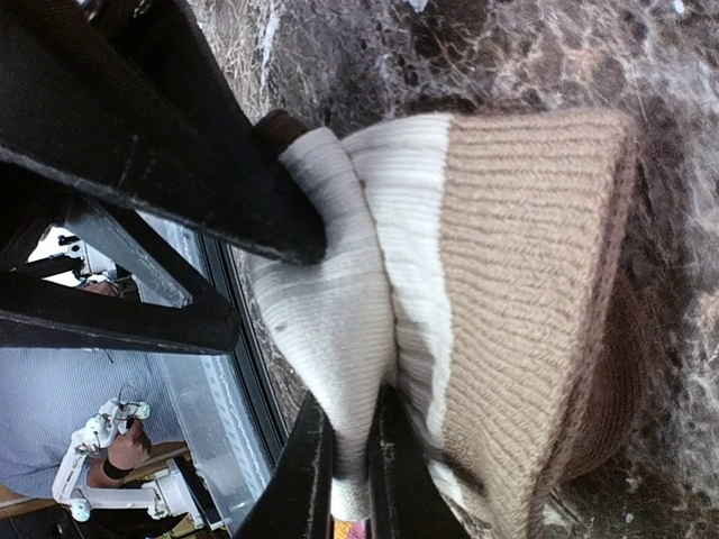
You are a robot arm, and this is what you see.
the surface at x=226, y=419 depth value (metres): 0.256
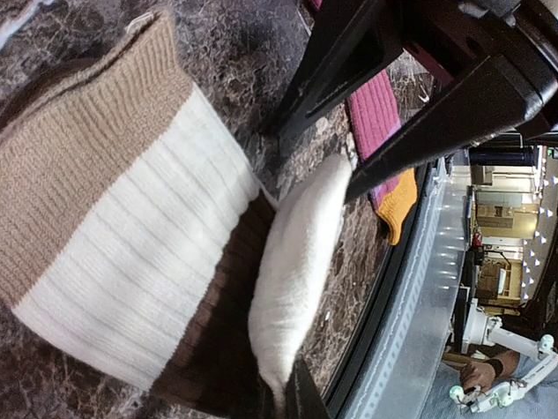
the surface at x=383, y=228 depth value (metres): 0.223
